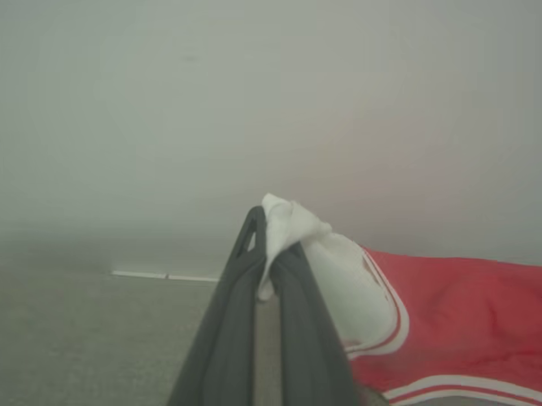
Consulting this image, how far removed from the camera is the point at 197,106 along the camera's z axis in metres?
0.306

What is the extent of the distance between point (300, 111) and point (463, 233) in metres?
0.321

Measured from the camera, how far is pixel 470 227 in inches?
15.92

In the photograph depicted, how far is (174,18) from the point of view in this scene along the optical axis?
0.835 ft

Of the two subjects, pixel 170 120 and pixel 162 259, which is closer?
pixel 170 120

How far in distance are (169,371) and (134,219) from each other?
0.269m

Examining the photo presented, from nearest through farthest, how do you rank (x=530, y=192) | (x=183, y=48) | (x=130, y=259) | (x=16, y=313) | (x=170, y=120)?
1. (x=16, y=313)
2. (x=183, y=48)
3. (x=170, y=120)
4. (x=530, y=192)
5. (x=130, y=259)

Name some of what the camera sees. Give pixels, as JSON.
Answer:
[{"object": "shirt", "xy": [484, 316]}]

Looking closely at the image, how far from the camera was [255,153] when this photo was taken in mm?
338

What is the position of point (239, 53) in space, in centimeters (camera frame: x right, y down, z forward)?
(-3.2, -15.0, 27.2)

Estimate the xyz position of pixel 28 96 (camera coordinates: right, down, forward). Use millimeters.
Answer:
(-274, -121, 304)

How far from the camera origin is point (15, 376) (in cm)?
17.5

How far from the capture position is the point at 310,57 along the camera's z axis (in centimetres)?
27.2

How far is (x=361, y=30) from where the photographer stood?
0.255 meters

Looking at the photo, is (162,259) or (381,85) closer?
(381,85)

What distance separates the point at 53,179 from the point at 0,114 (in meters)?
0.096

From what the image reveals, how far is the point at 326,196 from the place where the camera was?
0.375 metres

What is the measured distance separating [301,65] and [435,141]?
0.609 ft
